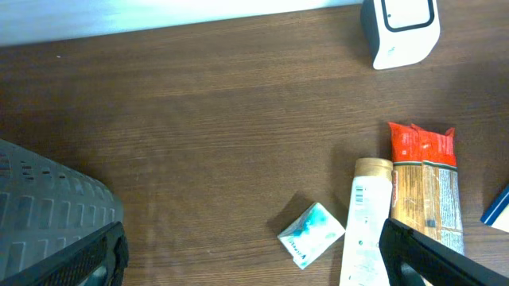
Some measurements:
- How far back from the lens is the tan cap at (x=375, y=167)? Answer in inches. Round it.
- 14 inches.
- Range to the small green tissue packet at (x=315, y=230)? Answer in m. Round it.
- 0.34 meters.
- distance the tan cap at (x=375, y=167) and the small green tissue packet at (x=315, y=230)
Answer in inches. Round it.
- 5 inches.
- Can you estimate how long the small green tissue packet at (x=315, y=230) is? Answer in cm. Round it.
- 7 centimeters.
